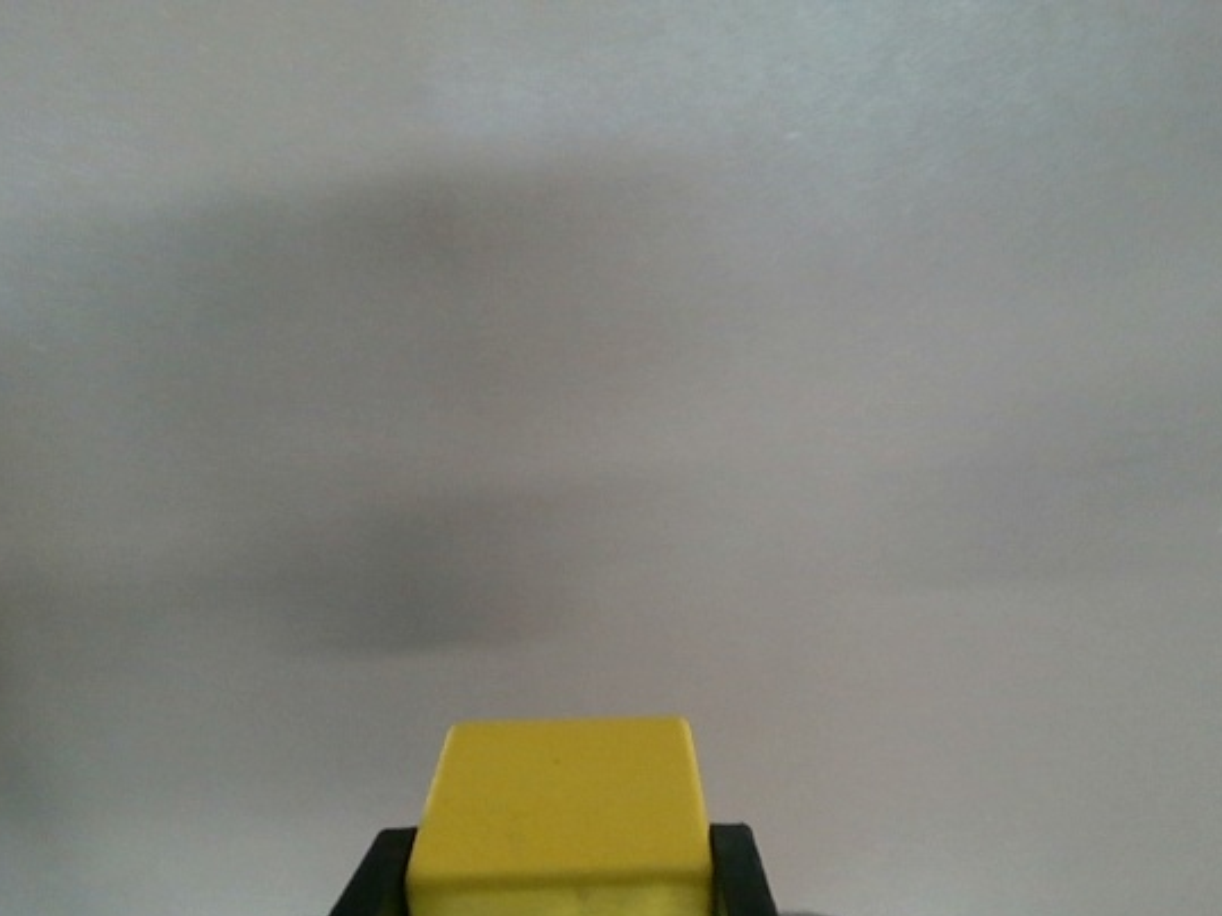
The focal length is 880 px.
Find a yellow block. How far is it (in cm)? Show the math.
Pixel: (558, 883)
Endpoints: (409, 903), (710, 903)
Size in pixels = 710 − 409 = 301 px
Actual size ≈ 4.8 cm
Depth = focal length × actual size ÷ size in pixels = 880 × 4.8 ÷ 301 = 14.0 cm
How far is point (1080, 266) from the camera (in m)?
0.302
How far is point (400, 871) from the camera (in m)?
0.141
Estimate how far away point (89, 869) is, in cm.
43.6
